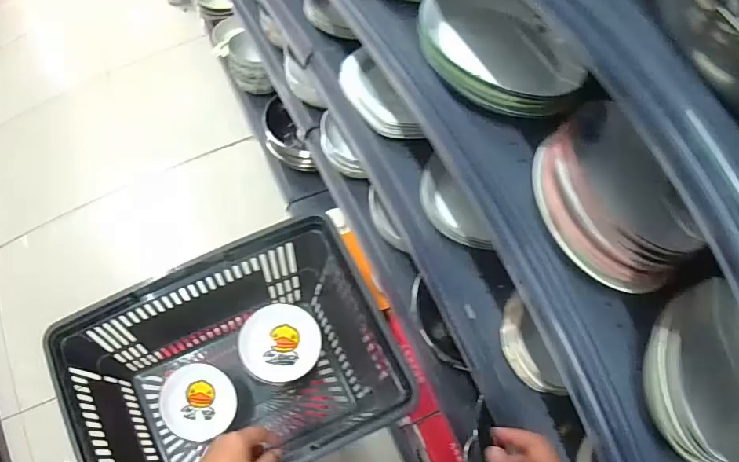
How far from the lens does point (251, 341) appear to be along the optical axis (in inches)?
29.10

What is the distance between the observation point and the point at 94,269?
79.35 inches

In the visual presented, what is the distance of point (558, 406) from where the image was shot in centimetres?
62.7

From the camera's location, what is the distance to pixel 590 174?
401mm

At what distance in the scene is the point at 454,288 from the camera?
706 mm

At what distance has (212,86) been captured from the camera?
2262 mm

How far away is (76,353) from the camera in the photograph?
3.007 ft

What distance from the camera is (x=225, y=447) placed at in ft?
1.422

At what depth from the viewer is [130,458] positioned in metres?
0.623
